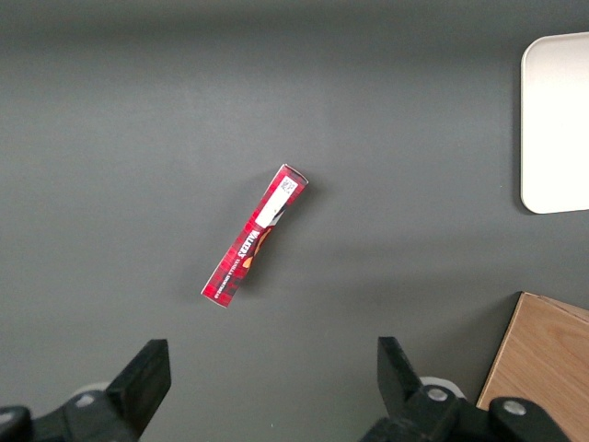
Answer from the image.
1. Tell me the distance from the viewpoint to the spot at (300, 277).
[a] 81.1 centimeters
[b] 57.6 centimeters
[b]
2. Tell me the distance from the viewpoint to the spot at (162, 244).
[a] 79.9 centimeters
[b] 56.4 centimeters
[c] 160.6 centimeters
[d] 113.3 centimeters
[b]
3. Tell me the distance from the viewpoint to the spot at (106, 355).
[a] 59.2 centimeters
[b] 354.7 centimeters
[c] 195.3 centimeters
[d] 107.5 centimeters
[a]
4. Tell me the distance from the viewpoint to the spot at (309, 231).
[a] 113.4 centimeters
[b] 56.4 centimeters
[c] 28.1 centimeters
[b]
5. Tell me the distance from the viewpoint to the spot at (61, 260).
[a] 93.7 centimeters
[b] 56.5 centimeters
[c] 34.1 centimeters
[b]
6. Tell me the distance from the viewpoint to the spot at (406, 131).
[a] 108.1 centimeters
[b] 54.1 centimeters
[b]
